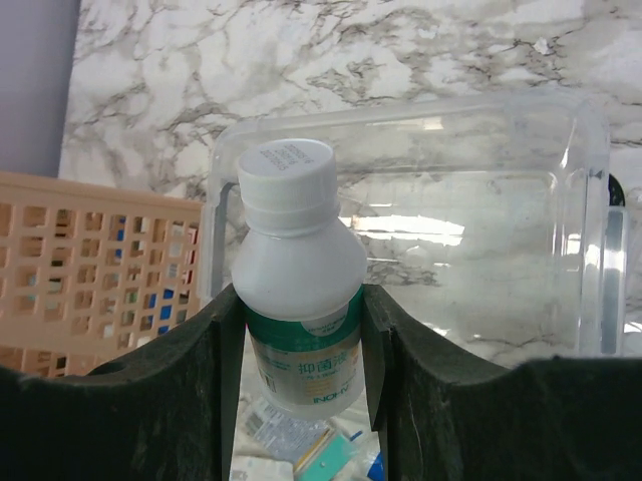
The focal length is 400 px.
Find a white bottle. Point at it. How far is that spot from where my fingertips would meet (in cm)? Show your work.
Where the fingertips would meet: at (304, 290), depth ≈ 14.9 cm
White bottle: at (299, 266), depth ≈ 11.4 cm
Forward = object depth - fingertip depth = 11.4 - 14.9 = -3.5 cm
Right of the fingertips ≈ 0.0 cm
Down from the fingertips ≈ -1.1 cm
Straight-line distance = sqrt(forward^2 + right^2 + down^2) = sqrt((-3.5)^2 + 0.0^2 + (-1.1)^2) = 3.7 cm
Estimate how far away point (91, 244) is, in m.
0.303
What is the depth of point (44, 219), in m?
0.271
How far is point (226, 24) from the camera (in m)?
0.418
